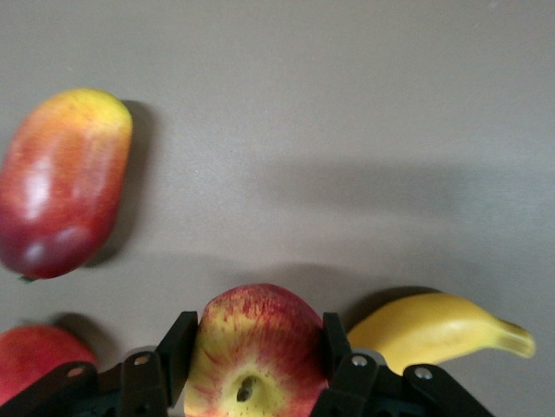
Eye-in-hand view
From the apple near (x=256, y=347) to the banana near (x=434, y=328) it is 12 cm.
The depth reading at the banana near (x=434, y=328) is 19 cm.
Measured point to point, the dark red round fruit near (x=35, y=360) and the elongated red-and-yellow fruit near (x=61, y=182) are 11 cm apart.
